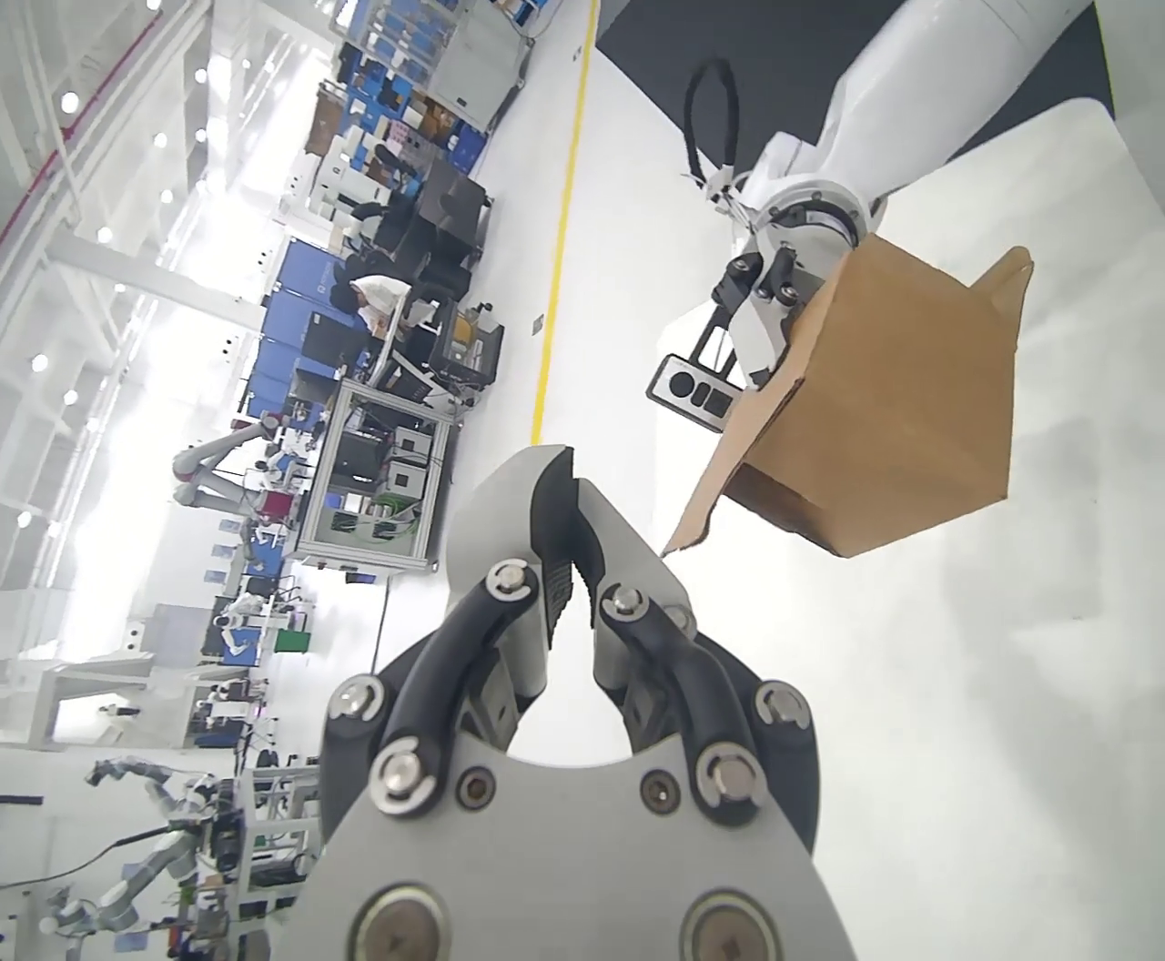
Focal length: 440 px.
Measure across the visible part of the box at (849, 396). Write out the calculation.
True size: about 13.8 cm
Edges: (836, 554), (862, 243)
Size in the image = sqrt((862 - 836)^2 + (554 - 243)^2) = 312 px
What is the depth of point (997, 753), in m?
0.33
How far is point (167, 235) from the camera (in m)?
6.18
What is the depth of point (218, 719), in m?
7.12
